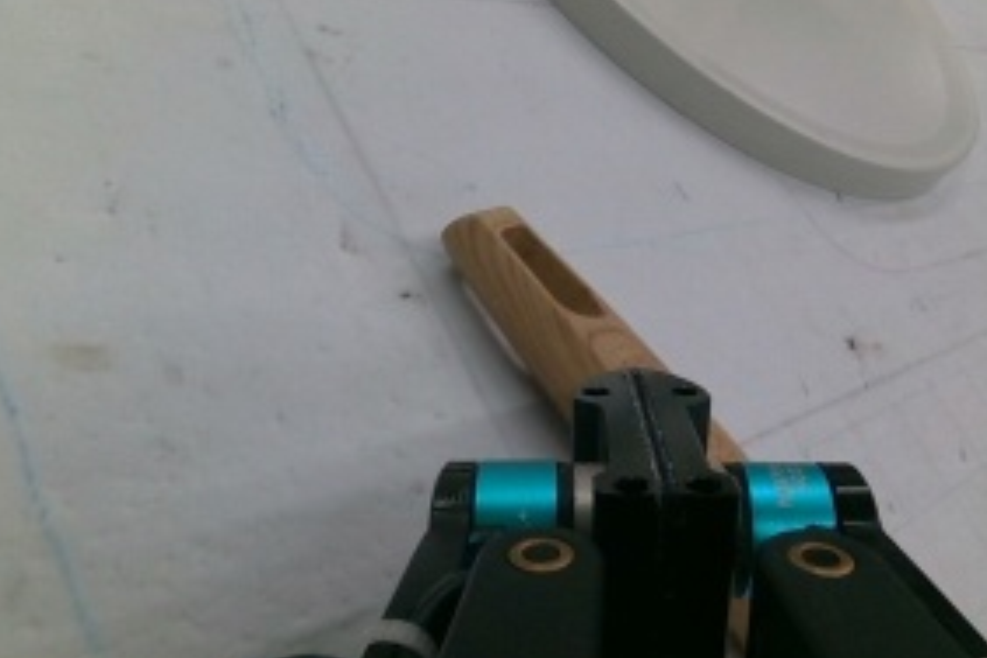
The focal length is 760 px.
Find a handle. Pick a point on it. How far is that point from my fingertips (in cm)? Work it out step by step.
Where the fingertips would meet: at (625, 452), depth ≈ 11.4 cm
Handle: at (547, 299), depth ≈ 12.1 cm
Ahead = object depth − fingertip depth = 12.1 − 11.4 = 0.7 cm
Right of the fingertips ≈ -1.2 cm
Down from the fingertips ≈ -2.4 cm
Total distance = √(ahead² + right² + down²) = √(0.7² + (-1.2)² + (-2.4)²) = 2.8 cm
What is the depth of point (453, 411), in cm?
12.7
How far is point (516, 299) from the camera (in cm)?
12.6
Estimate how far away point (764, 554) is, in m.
0.070
